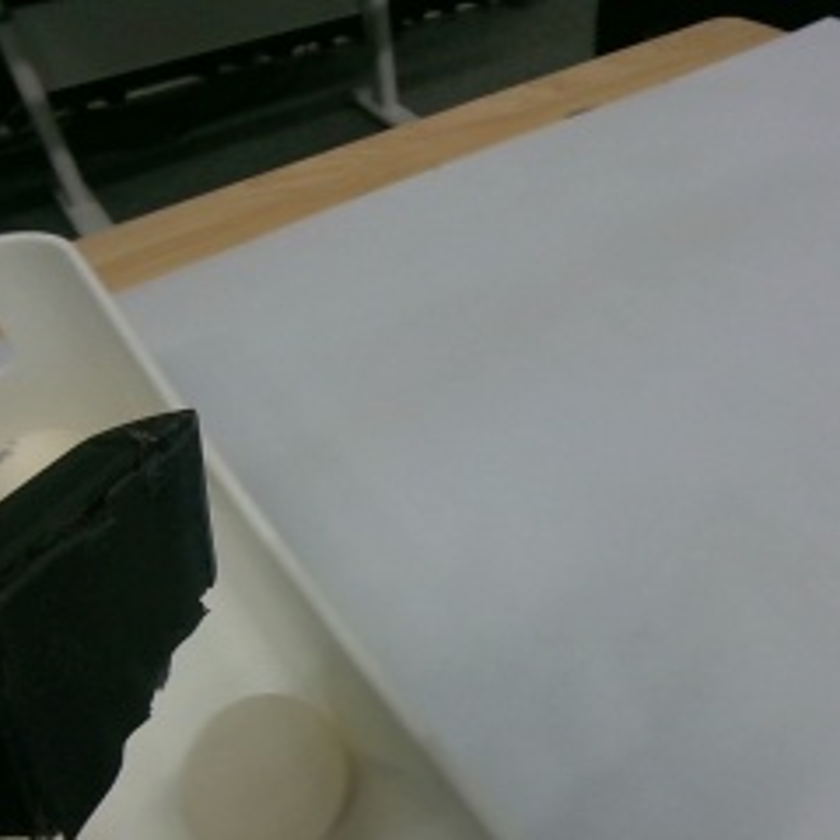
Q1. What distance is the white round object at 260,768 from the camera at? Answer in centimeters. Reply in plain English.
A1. I'd say 20.3 centimetres.

